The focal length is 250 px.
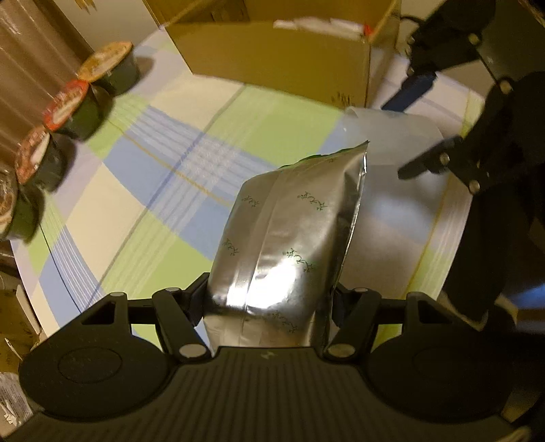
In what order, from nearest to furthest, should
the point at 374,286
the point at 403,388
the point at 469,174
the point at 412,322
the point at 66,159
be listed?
the point at 403,388 → the point at 412,322 → the point at 469,174 → the point at 374,286 → the point at 66,159

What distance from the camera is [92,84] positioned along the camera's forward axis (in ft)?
1.284

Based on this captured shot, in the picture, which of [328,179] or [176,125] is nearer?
[328,179]

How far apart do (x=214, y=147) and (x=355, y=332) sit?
1.080 feet

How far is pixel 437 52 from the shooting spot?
0.111m

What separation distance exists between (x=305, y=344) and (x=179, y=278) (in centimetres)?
23.0

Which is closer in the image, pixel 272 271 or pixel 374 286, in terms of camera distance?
pixel 272 271

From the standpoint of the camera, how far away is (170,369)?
5.1 centimetres

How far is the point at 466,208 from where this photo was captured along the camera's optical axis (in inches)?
9.73

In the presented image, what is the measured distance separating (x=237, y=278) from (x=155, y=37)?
2.487 feet

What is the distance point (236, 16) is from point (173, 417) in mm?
602

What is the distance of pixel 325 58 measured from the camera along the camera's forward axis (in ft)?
0.815

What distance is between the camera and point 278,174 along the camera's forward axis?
0.463ft

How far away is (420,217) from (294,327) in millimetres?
229

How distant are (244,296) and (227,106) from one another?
339mm

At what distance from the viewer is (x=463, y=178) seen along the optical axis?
11.3 centimetres

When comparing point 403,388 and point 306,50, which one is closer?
point 403,388

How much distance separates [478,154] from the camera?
0.099 metres

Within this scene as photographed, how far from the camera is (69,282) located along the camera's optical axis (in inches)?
13.14

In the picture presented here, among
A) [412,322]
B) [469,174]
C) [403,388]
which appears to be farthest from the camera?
[469,174]

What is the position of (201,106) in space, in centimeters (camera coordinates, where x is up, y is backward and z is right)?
(18.6, -38.6, -11.1)

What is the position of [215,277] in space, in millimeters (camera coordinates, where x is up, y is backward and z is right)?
(-30, -125, -27)

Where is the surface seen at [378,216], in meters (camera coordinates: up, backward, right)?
(0.002, -0.268, 0.124)
